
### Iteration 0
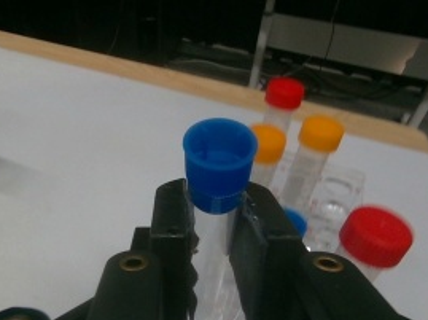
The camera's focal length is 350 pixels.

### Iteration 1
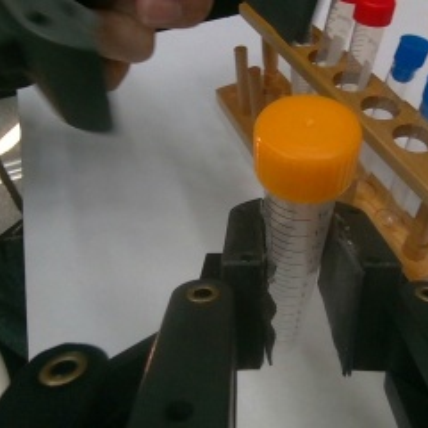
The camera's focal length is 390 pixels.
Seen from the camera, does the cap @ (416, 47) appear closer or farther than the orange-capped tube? farther
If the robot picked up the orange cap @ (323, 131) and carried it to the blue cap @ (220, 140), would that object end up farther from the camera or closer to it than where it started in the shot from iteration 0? closer
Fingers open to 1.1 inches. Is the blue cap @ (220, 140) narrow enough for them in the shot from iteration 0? yes
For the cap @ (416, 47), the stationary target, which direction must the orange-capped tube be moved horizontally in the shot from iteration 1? right
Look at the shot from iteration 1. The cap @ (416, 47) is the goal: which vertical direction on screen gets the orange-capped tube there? up
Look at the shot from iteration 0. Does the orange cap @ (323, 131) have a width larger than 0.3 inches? yes
